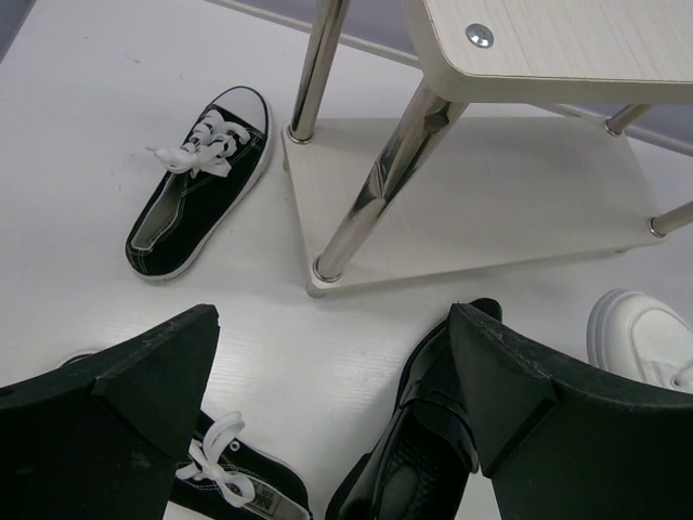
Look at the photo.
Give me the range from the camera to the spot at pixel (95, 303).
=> 16 inches
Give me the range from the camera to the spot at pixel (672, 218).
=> 21 inches
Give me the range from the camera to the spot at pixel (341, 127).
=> 19 inches
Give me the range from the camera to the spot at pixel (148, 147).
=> 19 inches
